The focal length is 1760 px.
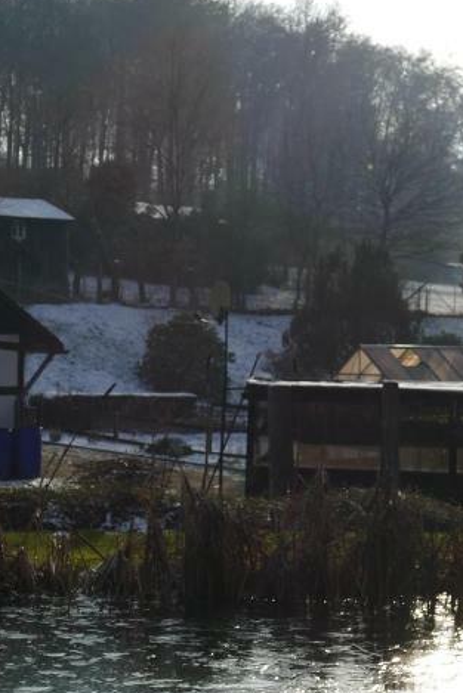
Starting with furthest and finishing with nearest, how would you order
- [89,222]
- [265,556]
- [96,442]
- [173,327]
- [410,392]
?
[89,222] → [173,327] → [96,442] → [410,392] → [265,556]

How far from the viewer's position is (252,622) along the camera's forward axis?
54.8ft

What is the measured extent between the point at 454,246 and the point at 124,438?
38.2 metres

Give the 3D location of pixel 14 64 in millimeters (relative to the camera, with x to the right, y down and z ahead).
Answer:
(-8967, -11653, 72734)

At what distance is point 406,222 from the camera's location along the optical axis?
71844mm

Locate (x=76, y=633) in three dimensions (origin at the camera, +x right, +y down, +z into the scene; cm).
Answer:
(-138, 255, 1585)

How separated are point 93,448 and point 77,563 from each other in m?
18.1

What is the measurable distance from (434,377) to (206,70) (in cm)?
3602

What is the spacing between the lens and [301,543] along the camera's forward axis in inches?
686

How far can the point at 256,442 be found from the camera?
28210 millimetres

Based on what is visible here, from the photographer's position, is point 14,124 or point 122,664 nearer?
point 122,664

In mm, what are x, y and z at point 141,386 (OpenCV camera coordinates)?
(-2625, 1160, 51542)

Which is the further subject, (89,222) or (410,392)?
(89,222)

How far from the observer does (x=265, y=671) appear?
1443 cm

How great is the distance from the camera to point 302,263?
225 feet

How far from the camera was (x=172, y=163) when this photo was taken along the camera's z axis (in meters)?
67.9

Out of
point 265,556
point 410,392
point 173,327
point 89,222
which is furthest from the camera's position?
point 89,222

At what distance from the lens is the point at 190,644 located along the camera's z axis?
1549cm

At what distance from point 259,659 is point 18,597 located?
3.47m

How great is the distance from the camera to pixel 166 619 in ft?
55.1

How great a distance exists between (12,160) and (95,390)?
2745 cm

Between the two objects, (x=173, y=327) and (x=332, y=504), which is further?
(x=173, y=327)

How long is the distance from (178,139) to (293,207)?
658 centimetres
